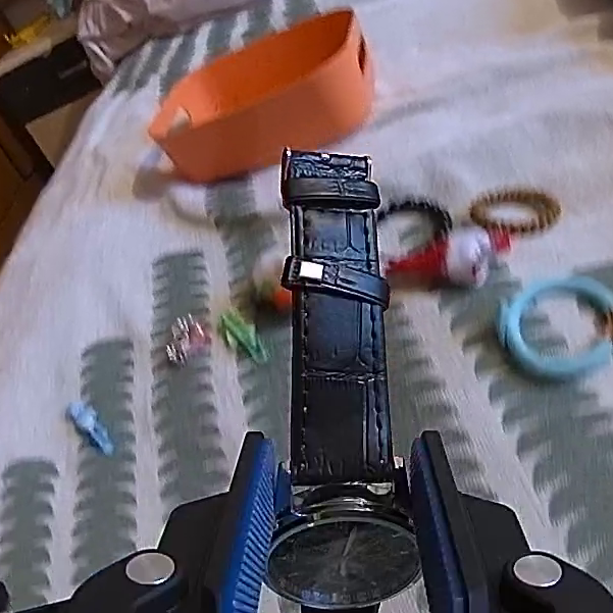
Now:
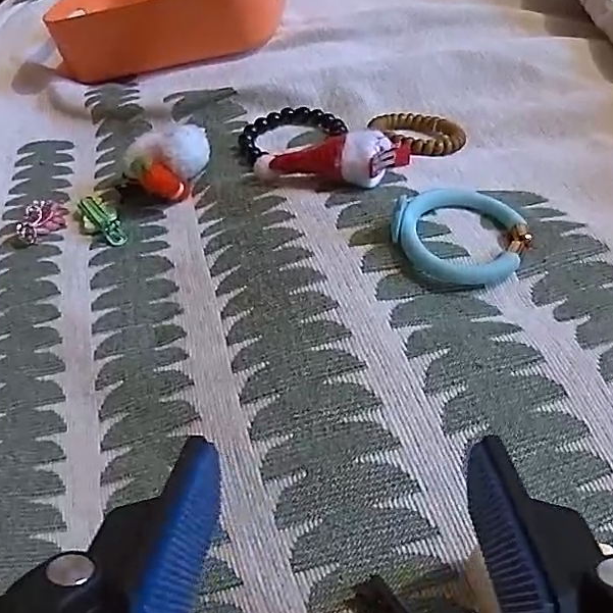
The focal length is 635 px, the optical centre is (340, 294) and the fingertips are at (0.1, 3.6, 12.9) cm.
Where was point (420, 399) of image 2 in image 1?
[531, 494]
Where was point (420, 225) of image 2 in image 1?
[523, 322]
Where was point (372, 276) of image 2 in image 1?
[485, 379]
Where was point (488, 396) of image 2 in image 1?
[586, 482]
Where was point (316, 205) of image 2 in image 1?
[430, 309]
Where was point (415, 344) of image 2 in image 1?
[524, 441]
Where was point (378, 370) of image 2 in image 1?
[494, 470]
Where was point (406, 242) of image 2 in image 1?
[511, 343]
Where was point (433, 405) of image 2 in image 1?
[542, 498]
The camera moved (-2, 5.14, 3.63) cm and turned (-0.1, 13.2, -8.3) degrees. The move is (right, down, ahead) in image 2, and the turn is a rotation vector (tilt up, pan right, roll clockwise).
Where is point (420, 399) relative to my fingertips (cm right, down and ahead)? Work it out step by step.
Same point in image 1: (531, 494)
Lens distortion: too large to triangulate
Estimated depth ≈ 21.9 cm
Right of the camera = (x - centre x) × depth / focal length = (420 - 340) × 21.9 / 635 = 2.8 cm
Down from the camera = (y - centre y) × depth / focal length = (399 - 294) × 21.9 / 635 = 3.6 cm
From the fingertips = (right, down, depth) - fingertips = (2.8, 3.6, 21.9) - (0.1, 3.6, 12.9) = (2.7, 0.0, 9.0) cm
Between the fingers? no
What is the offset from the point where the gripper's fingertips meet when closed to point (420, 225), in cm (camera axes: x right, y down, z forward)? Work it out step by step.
Same point in image 1: (523, 322)
Lens distortion: small
With the camera's turn undone = (523, 322) rotated by (0.1, -13.2, 8.3) degrees = (367, 335)
Disparity in y = 335 - 225 = 110 px
Pixels from centre = 335 - 294 = 41 px
Depth = (focal length × move down - pixels from centre × move ahead) / disparity = (635 × 5.14 - 41 × 3.63) / 110 = (3263.9 - 148.83) / 110 = 3115.07 / 110 = 28.3 cm
Right of the camera = (x - centre x) × depth / focal length = (420 - 340) × 28.3 / 635 = 3.6 cm
Down from the camera = (y - centre y) × depth / focal length = (225 - 294) × 28.3 / 635 = -3.1 cm
From the fingertips = (right, down, depth) - fingertips = (3.6, -3.1, 28.3) - (0.1, 3.6, 12.9) = (3.5, -6.7, 15.4) cm
Between the fingers? no
